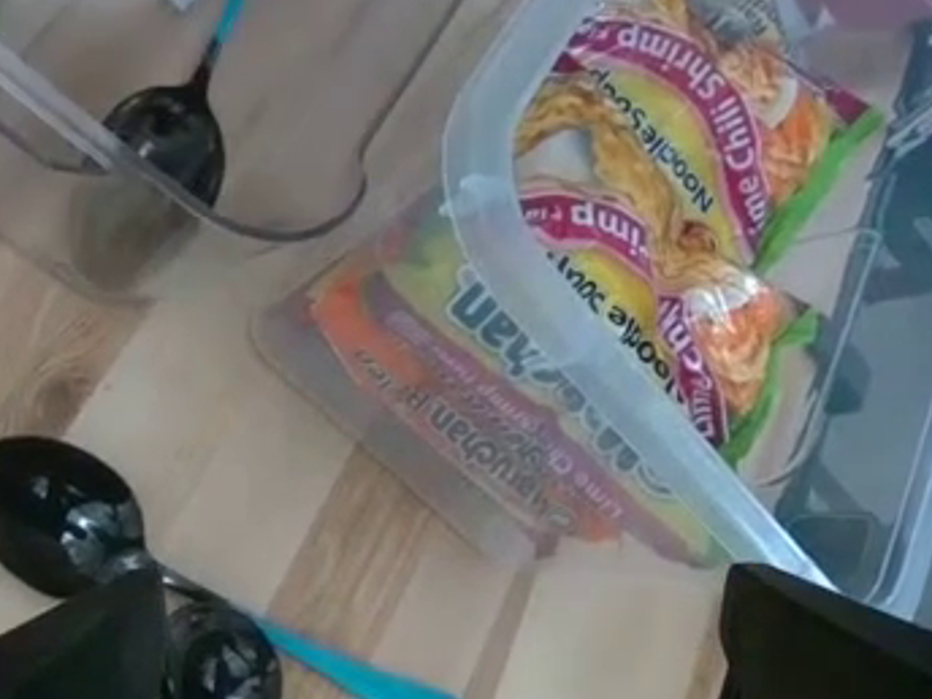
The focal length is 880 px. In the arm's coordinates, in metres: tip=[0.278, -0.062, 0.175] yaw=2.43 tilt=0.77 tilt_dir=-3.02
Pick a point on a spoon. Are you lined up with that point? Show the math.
Spoon: at (220, 692)
Going straight down, the gripper lands at: (78, 618)
Error right in the picture ≈ 0.039 m
Error up in the picture ≈ -0.022 m
Picture right, in the arm's axes = (cos(yaw), sin(yaw)) = (cos(2.43), sin(2.43)) = (-0.757, 0.653)
Picture up, in the arm's axes = (-sin(yaw), cos(yaw)) = (-0.653, -0.757)
Move = error right * picture right + error up * picture up = 0.039 * (-0.757, 0.653) + (-0.022) * (-0.653, -0.757) = (-0.015, 0.042) m
New position = tip + move = (0.278, -0.062) + (-0.015, 0.042) = (0.263, -0.020) m
Distance to move = sqrt((-0.015)^2 + 0.042^2) = 0.045 m
Lined up (within 0.02 m)? 0.045 >= 0.02, so no
